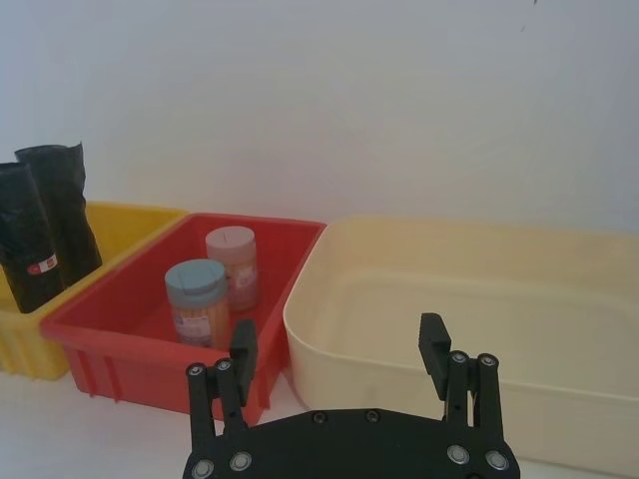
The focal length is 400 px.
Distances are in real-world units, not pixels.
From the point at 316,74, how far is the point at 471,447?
44.7cm

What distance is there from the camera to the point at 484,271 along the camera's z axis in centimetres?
47.0

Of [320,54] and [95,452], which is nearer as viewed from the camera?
[95,452]

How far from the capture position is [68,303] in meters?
0.32

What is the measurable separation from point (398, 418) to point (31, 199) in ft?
1.25

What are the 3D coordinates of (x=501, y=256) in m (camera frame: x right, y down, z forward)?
(0.213, 0.021, 0.460)

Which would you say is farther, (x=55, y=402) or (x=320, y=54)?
(x=320, y=54)

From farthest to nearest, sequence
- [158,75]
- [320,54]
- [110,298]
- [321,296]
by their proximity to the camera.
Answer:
[158,75] → [320,54] → [321,296] → [110,298]

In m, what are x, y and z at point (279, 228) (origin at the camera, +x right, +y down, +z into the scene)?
(-0.048, -0.013, 0.470)

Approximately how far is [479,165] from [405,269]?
15.6 cm

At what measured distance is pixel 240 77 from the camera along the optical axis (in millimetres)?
487

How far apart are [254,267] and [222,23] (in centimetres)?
29.6

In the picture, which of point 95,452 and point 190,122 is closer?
point 95,452

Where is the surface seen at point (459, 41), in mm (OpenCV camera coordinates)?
(154, -217, 430)

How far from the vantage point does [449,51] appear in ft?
1.43

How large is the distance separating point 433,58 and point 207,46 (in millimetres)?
271

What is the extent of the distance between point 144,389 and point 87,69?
1.448 ft

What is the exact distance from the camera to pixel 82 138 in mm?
563

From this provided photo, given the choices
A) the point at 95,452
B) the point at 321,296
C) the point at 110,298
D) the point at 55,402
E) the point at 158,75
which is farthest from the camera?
the point at 158,75

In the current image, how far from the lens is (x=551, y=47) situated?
0.42 metres

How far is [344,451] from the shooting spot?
10.2 centimetres

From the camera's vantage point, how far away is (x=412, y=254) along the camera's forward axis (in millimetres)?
478

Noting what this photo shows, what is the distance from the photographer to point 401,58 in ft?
1.47
